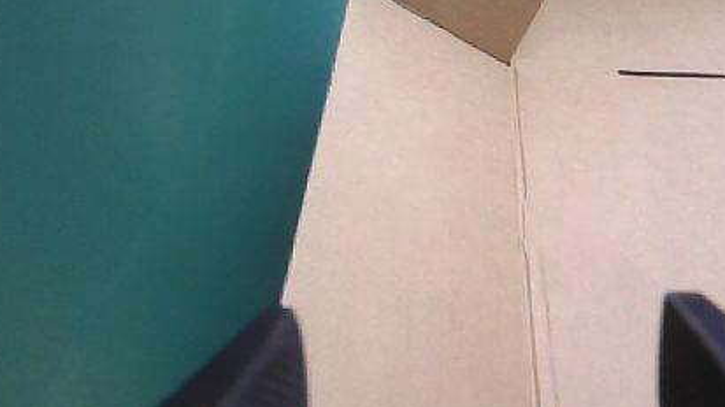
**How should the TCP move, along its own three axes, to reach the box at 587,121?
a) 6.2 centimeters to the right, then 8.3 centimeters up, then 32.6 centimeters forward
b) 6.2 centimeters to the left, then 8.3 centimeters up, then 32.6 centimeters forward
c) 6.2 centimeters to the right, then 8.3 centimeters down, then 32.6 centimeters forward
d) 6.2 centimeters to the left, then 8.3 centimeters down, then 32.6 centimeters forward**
c

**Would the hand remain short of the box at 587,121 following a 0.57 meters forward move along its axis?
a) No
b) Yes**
a

